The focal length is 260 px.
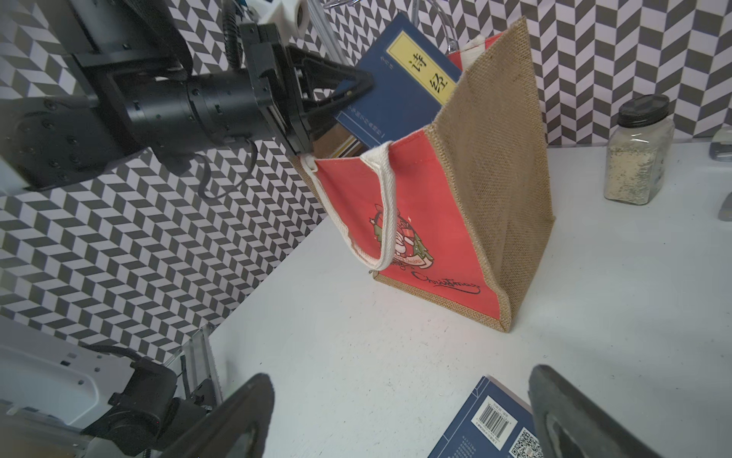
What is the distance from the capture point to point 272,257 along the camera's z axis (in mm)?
734

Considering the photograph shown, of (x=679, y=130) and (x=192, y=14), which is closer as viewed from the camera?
(x=679, y=130)

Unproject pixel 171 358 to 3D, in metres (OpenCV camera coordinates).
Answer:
(-0.479, 0.266, 0.595)

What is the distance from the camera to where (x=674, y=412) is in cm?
20.1

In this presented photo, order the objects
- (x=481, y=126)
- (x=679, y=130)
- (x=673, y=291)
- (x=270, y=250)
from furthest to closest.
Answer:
(x=270, y=250) → (x=679, y=130) → (x=673, y=291) → (x=481, y=126)

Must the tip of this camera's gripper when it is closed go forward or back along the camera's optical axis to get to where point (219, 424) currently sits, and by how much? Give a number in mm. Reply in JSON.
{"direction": "back", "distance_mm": 24}

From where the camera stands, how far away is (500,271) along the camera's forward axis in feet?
0.821

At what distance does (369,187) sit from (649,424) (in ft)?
0.964

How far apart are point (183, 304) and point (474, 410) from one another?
673mm

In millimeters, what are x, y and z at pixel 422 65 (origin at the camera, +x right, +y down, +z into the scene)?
(49, -171, 275)

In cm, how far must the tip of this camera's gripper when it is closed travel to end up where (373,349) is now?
28.9

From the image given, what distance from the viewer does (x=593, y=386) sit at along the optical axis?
23.3cm

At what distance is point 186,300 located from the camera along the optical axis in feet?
2.043

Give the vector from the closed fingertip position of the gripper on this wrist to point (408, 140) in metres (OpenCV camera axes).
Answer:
(0.022, -0.114, 0.089)

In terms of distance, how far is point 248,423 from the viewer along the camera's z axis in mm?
83

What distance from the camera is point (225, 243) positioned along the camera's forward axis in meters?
0.650

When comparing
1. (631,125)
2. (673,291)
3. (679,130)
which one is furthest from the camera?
(679,130)

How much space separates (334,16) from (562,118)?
2.038ft

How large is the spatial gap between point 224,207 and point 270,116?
504mm

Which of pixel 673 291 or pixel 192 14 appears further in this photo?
pixel 192 14

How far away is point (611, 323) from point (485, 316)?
0.388 ft

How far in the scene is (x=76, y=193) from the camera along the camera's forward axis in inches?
18.69

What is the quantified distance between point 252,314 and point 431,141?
1.798 feet

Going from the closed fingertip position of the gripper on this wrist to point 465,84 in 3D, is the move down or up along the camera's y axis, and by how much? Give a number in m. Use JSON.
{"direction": "up", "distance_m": 0.154}

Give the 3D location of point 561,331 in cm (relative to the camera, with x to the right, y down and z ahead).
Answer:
(19.8, 9.6, 27.5)

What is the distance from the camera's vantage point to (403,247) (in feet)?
1.019

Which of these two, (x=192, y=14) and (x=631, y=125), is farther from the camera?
(x=192, y=14)
